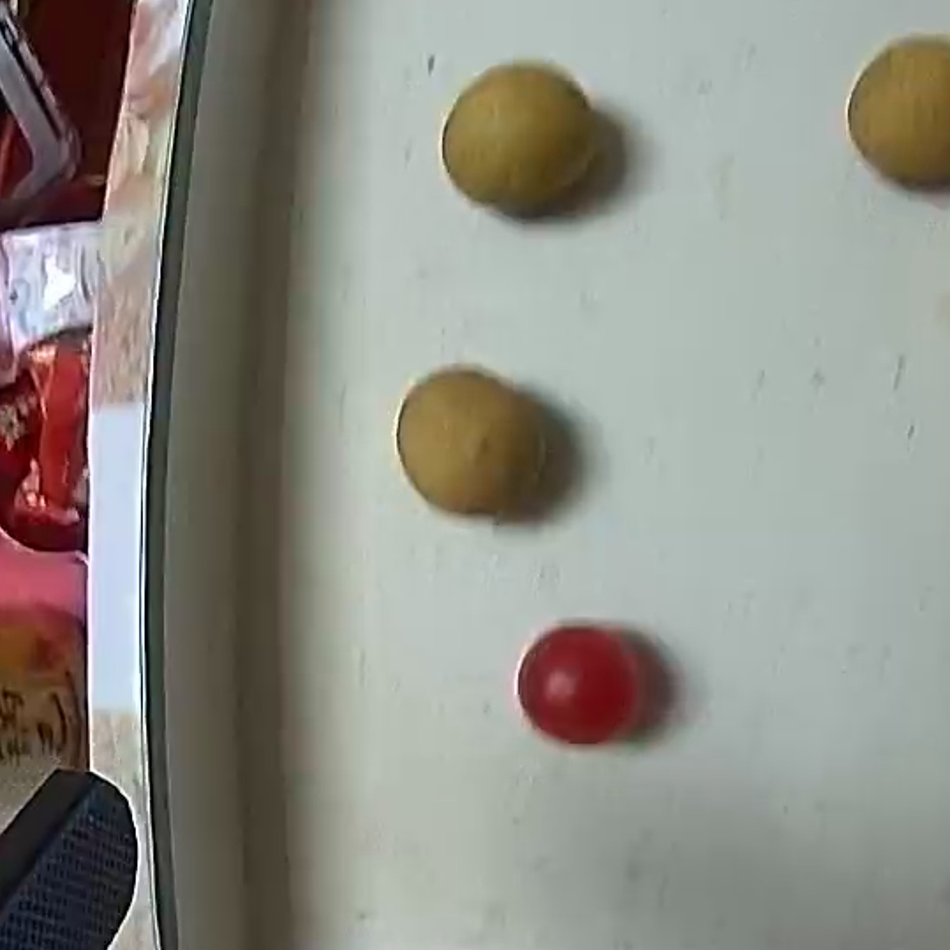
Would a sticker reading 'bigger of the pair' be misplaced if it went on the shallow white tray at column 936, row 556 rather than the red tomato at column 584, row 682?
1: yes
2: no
2
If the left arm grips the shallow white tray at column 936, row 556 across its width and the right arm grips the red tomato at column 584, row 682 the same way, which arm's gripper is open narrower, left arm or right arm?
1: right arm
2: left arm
1
